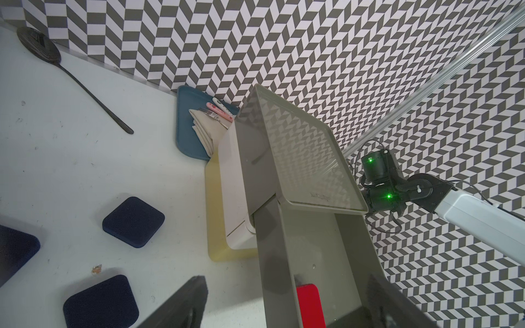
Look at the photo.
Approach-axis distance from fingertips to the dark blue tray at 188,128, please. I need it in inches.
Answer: 14.0
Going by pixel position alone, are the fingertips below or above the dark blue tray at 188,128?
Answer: below
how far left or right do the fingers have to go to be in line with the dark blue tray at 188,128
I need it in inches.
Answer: 8.0 to the left
